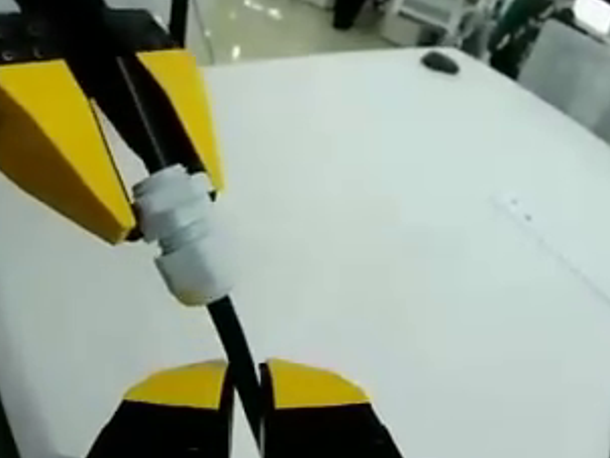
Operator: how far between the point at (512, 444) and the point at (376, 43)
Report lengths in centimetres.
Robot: Just about 366.9 centimetres.
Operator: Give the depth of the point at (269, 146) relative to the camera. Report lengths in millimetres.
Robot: About 524 millimetres.
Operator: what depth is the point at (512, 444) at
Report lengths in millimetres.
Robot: The camera is 292 millimetres from the point at (512, 444).
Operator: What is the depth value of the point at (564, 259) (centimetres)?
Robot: Around 48.9 centimetres.
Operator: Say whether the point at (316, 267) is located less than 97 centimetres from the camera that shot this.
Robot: Yes
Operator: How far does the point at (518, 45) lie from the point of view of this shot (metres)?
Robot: It's 2.211 metres away.
